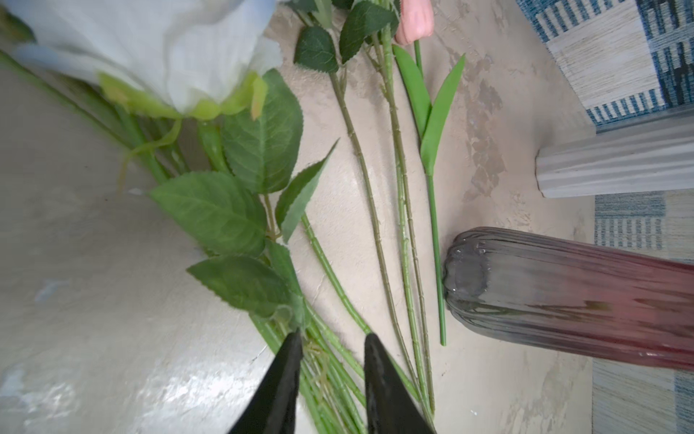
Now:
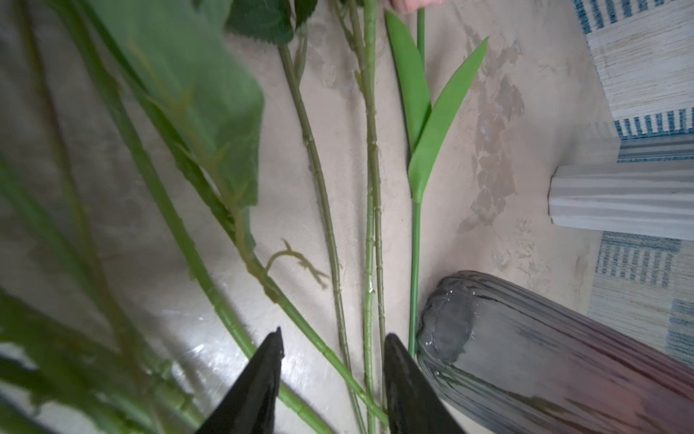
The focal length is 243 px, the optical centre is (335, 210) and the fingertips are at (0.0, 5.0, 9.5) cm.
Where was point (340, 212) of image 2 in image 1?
[377, 183]
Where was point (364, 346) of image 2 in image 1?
[404, 284]
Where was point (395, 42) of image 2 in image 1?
[401, 63]
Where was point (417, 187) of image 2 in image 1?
[428, 163]
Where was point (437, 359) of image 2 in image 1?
[465, 295]
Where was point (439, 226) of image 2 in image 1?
[448, 195]
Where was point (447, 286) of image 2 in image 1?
[463, 239]
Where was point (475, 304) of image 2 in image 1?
[487, 251]
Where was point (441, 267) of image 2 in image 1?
[455, 228]
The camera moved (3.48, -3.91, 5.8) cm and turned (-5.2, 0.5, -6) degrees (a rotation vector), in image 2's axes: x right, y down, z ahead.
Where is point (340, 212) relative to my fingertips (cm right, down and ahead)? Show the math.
Same point in image 1: (377, 183)
Lens distortion: small
With the camera's turn undone = (377, 183) rotated by (5.2, -0.5, 6) degrees = (379, 165)
Shift in y = 165 - 212 = -47 px
Pixels from centre = 165 - 210 = -45 px
Depth = (focal length * move down - pixels from centre * move ahead) / shift = (243 * (-3.91) - (-45) * 5.8) / (-47) = (-950.13 - (-261)) / (-47) = -689.13 / (-47) = 14.7 cm
Right of the camera = (x - centre x) * depth / focal length = (340 - 335) * 14.7 / 243 = 0.3 cm
Down from the camera = (y - centre y) * depth / focal length = (212 - 210) * 14.7 / 243 = 0.1 cm
Offset = (right, down, depth) - fingertips = (0.3, 0.1, 14.7) - (0.0, 5.0, 9.5) = (0.3, -4.9, 5.2) cm
Between the fingers? no
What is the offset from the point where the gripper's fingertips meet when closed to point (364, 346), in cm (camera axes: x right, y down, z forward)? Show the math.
Same point in image 1: (404, 284)
Lens distortion: small
With the camera's turn undone = (404, 284) rotated by (5.2, -0.5, 6) degrees = (393, 267)
Shift in y = 267 - 346 = -79 px
Pixels from centre = 267 - 210 = 57 px
Depth = (focal length * move down - pixels from centre * move ahead) / shift = (243 * (-3.91) - 57 * 5.8) / (-79) = (-950.13 - 330.6) / (-79) = -1280.73 / (-79) = 16.2 cm
Right of the camera ~ 1.9 cm
Down from the camera ~ 8.5 cm
Offset = (right, down, depth) - fingertips = (1.9, 8.5, 16.2) - (0.0, 5.0, 9.5) = (1.9, 3.5, 6.7) cm
Between the fingers? no
